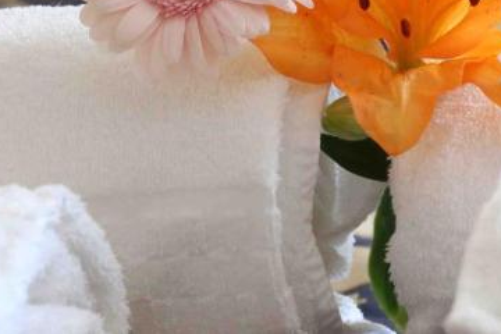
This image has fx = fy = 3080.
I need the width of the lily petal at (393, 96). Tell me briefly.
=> The lily petal at (393, 96) is approximately 0.04 m in width.
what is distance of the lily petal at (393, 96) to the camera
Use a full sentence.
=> The distance from the camera to the lily petal at (393, 96) comes out to 1.24 m.
